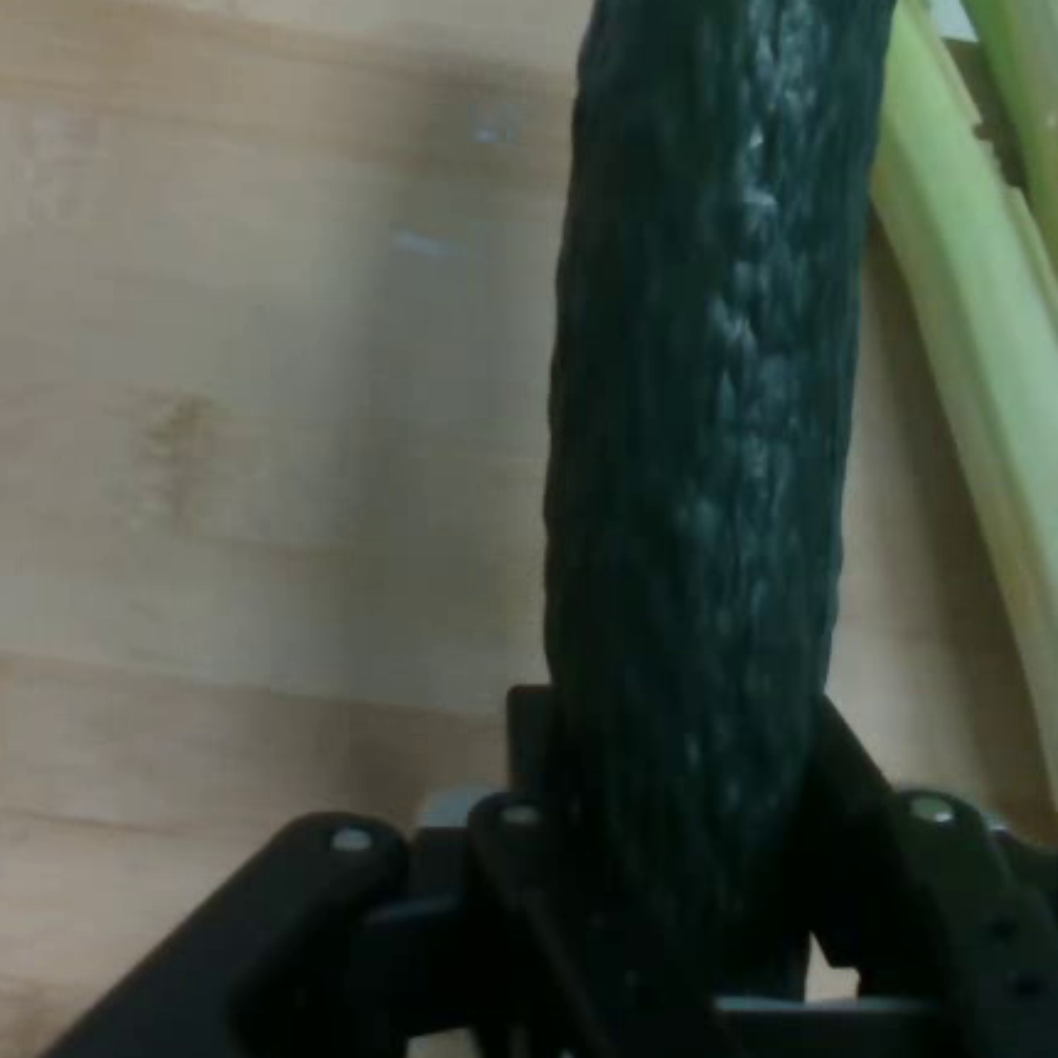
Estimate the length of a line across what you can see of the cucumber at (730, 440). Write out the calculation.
True span ≈ 2.9 cm
Edge pixels: (551, 423), (845, 452)
Span in pixels = √((845 - 551)² + (452 - 423)²) = 295 px
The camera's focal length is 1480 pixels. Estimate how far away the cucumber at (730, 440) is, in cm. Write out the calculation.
Distance = focal length × true span / span in pixels = 1480 × 2.9 / 295 = 14.5 cm
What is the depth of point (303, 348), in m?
0.26
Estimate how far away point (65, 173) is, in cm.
26.2
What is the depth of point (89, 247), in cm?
25.9
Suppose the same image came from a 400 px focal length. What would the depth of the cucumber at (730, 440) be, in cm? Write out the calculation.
Distance = focal length × true span / span in pixels = 400 × 2.9 / 295 = 3.9 cm
